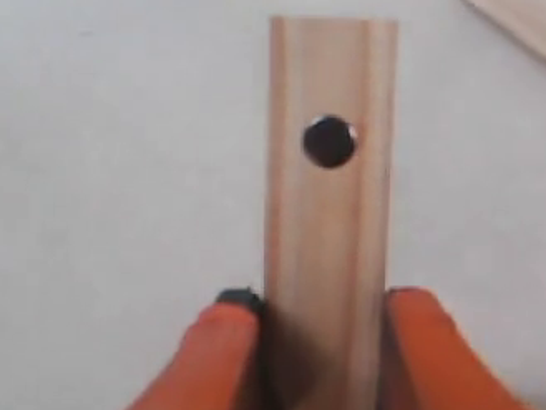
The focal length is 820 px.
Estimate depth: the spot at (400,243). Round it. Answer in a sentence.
The spot at (400,243) sits about 21 centimetres away.
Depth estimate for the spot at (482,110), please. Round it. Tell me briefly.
20 centimetres or so.
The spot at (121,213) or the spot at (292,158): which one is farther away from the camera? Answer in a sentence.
The spot at (121,213) is deeper.
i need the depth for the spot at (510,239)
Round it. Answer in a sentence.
I'd say 20 centimetres.
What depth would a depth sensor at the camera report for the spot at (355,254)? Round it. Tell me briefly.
Looks like 10 centimetres.
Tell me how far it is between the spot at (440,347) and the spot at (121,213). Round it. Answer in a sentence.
The distance is about 13 centimetres.
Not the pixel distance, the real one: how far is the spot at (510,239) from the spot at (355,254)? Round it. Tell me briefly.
~11 centimetres
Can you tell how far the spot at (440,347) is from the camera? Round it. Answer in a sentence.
That's 9 centimetres.
